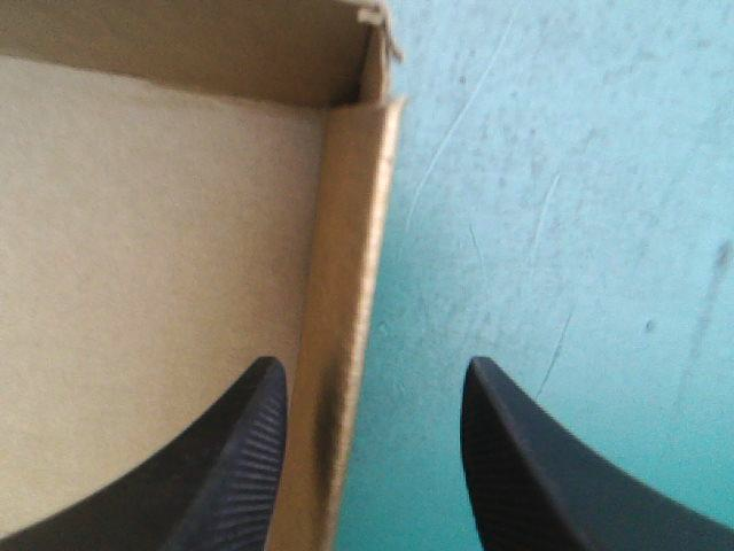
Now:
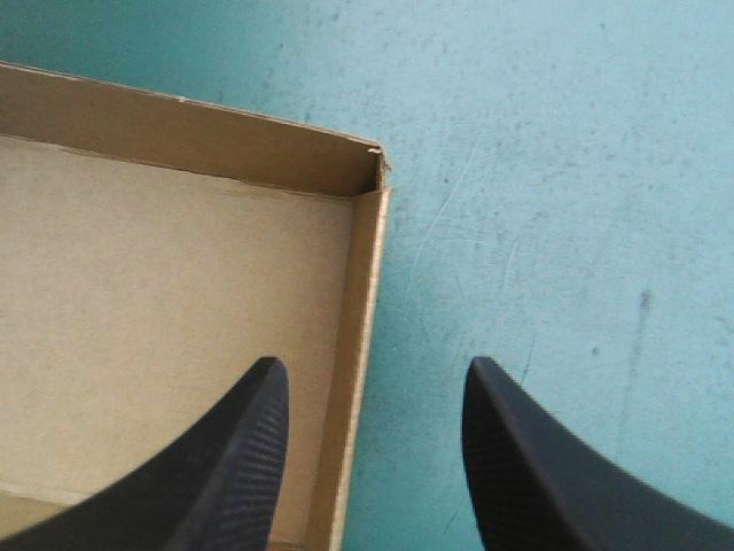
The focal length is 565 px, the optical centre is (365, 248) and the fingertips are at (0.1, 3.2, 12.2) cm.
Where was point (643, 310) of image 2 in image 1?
[720, 269]
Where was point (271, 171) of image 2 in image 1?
[196, 66]
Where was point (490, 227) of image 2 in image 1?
[522, 153]
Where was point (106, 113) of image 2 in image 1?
out of view
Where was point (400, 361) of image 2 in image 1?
[389, 344]
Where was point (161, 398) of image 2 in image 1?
[57, 403]
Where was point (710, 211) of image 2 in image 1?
out of view
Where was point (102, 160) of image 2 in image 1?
out of view
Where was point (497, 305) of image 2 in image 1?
[524, 267]
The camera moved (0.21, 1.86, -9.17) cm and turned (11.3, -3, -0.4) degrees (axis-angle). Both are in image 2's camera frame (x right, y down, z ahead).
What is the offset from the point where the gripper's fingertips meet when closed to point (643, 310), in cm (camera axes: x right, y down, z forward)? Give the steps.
In image 1: (720, 269)
Lens distortion: small
With the camera's turn undone = (720, 269) rotated by (-11.3, 3, 0.4) degrees = (773, 389)
Parallax in x = 773 - 643 = 130 px
Pixels from centre = 773 - 365 = 408 px
Depth = (focal length * move right - pixels from centre * move ahead) / parallax = (565 * 0.21 - 408 * (-9.17)) / 130 = (118.65 - (-3741.36)) / 130 = 3860.01 / 130 = 29.7 cm
Right of the camera = (x - centre x) * depth / focal length = (643 - 365) * 29.7 / 565 = 14.6 cm
Down from the camera = (y - centre y) * depth / focal length = (310 - 248) * 29.7 / 565 = 3.3 cm
From the fingertips = (right, down, depth) - fingertips = (14.6, 3.3, 29.7) - (0.1, 3.2, 12.2) = (14.5, 0.1, 17.5) cm
Between the fingers? no
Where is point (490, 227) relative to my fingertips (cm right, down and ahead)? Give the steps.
In image 1: (522, 153)
Lens distortion: small
With the camera's turn undone = (522, 153) rotated by (-11.3, 3, 0.4) degrees = (552, 266)
Parallax in x = 552 - 490 = 62 px
Pixels from centre = 552 - 365 = 187 px
Depth = (focal length * move right - pixels from centre * move ahead) / parallax = (565 * 0.21 - 187 * (-9.17)) / 62 = (118.65 - (-1714.79)) / 62 = 1833.44 / 62 = 29.6 cm
Right of the camera = (x - centre x) * depth / focal length = (490 - 365) * 29.6 / 565 = 6.5 cm
Down from the camera = (y - centre y) * depth / focal length = (227 - 248) * 29.6 / 565 = -1.1 cm
From the fingertips = (right, down, depth) - fingertips = (6.5, -1.1, 29.6) - (0.1, 3.2, 12.2) = (6.4, -4.3, 17.4) cm
Between the fingers? no
